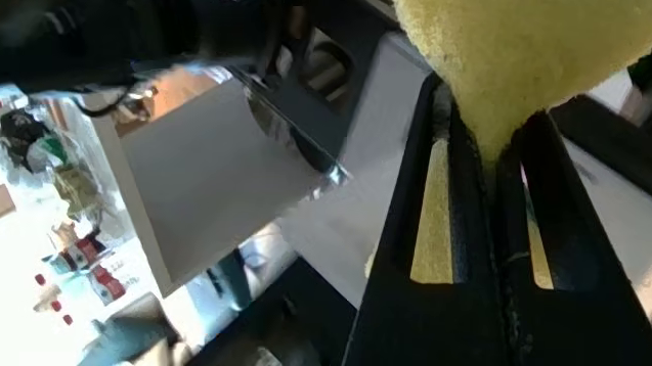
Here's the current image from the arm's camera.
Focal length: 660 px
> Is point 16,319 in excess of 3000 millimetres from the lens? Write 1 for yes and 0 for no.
1
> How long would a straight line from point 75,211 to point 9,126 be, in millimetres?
Straight line: 284 millimetres.
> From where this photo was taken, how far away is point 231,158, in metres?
Close to 1.887 metres.
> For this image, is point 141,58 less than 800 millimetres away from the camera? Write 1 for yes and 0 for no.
1
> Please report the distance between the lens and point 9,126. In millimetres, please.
About 1808 millimetres from the camera.
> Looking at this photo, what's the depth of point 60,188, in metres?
The camera is 1.741 metres from point 60,188.
